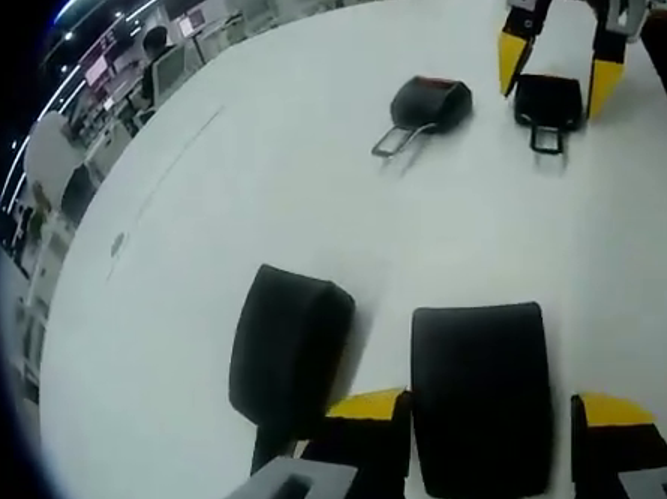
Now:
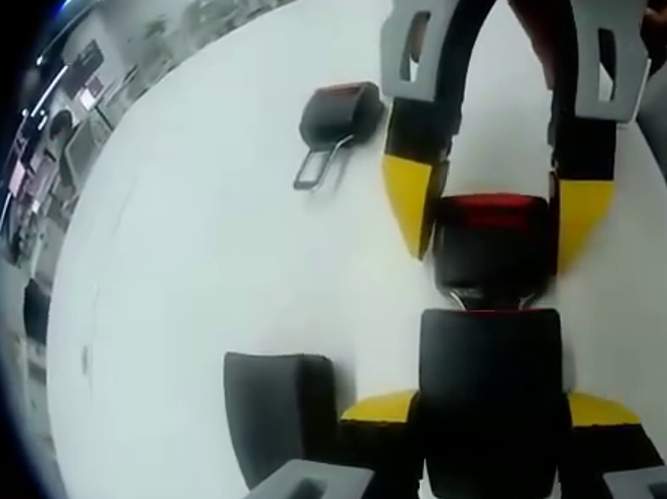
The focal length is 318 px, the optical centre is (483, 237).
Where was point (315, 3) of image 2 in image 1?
[426, 3]
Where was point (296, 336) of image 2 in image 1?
[331, 276]
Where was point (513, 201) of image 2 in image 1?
moved
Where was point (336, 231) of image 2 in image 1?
[399, 197]
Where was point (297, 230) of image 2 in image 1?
[363, 187]
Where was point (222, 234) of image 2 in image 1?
[291, 174]
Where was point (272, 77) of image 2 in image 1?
[373, 56]
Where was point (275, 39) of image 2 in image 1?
[381, 26]
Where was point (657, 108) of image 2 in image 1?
out of view
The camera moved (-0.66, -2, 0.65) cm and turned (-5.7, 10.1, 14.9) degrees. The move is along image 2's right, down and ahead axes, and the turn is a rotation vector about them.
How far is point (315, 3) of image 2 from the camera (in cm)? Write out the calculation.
Same point in image 1: (426, 3)
Lens distortion: too large to triangulate
Estimated depth ≈ 38.7 cm
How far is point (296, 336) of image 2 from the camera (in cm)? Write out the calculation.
Same point in image 1: (331, 276)
Lens distortion: too large to triangulate
Estimated depth ≈ 13.5 cm
